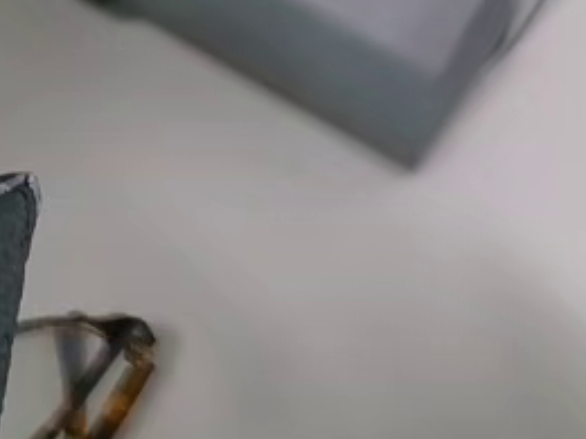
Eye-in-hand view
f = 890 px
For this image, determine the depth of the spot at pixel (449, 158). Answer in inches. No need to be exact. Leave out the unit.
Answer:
10
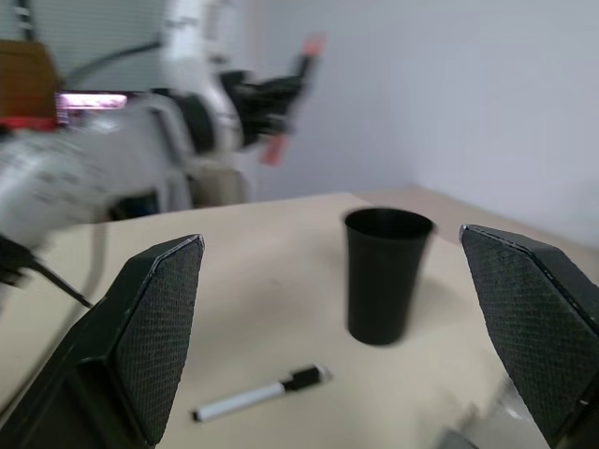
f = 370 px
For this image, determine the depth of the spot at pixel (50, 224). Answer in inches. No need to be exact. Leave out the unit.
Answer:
8
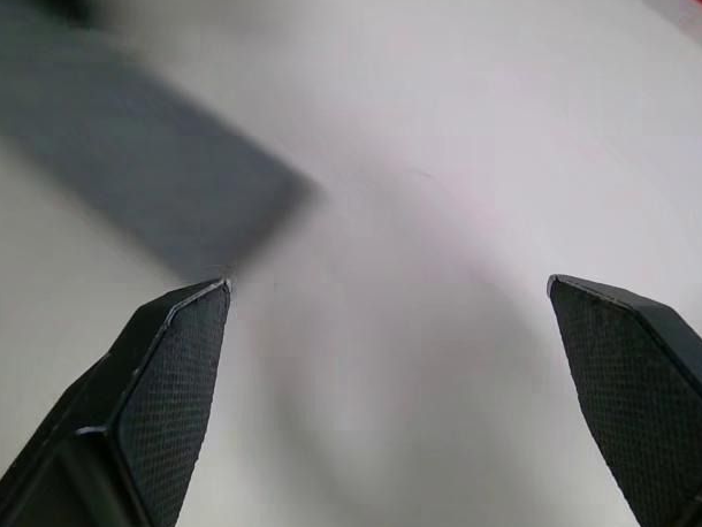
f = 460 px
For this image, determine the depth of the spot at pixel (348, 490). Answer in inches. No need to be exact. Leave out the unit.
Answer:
5
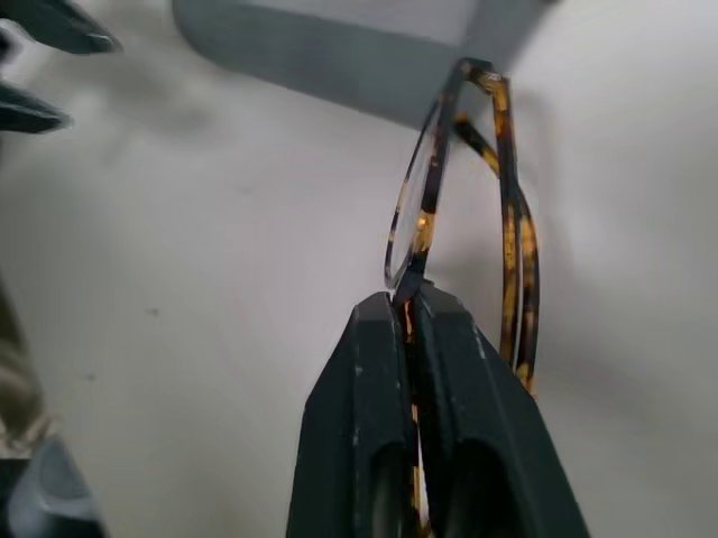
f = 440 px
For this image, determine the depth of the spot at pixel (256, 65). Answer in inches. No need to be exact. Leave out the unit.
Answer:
8
